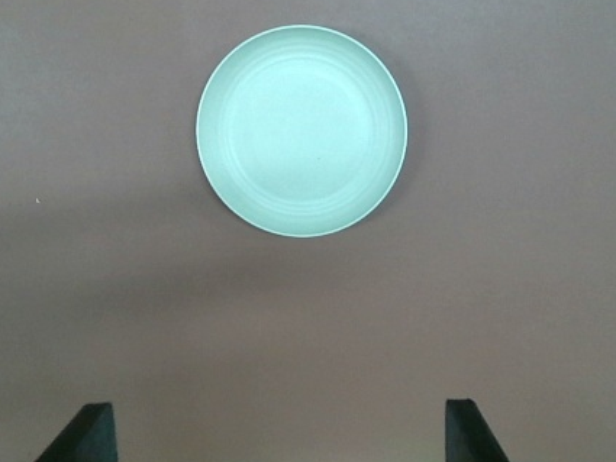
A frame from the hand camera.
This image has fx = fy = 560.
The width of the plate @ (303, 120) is 0.22 meters.
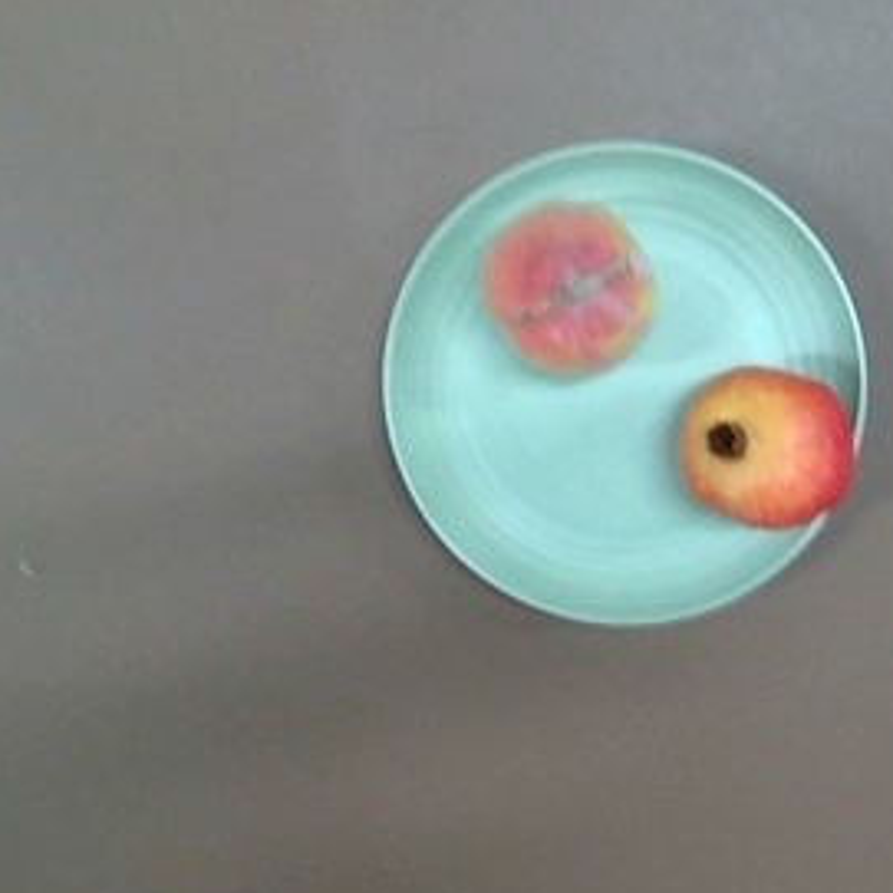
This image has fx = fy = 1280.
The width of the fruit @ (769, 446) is 0.08 meters.
